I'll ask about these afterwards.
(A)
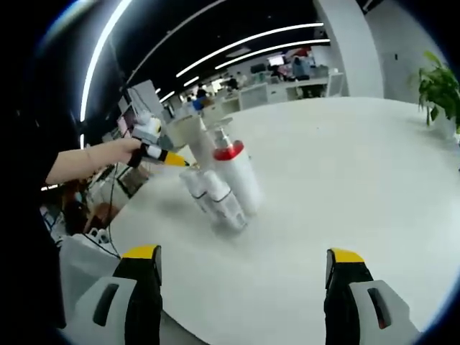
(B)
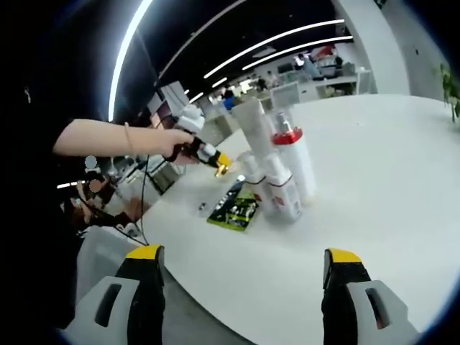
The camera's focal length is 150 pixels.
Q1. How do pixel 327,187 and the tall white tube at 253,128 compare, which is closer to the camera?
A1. the tall white tube at 253,128

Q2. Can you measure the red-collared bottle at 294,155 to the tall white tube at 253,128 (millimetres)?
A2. 73 millimetres

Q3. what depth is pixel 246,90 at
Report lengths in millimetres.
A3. 4397 millimetres

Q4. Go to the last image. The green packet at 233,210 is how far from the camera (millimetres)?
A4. 317 millimetres

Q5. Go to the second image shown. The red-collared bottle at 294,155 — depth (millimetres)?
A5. 193 millimetres

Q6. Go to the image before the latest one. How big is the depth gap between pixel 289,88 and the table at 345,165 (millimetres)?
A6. 1789 millimetres

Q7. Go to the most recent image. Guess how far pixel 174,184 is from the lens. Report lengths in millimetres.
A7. 658 millimetres

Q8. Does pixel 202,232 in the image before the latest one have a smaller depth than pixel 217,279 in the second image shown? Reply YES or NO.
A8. NO

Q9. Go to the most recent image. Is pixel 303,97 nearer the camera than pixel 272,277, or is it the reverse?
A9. pixel 272,277

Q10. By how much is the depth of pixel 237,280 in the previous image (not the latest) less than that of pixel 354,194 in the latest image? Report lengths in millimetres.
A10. 27 millimetres

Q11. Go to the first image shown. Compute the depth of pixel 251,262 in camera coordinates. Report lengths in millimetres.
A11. 194 millimetres

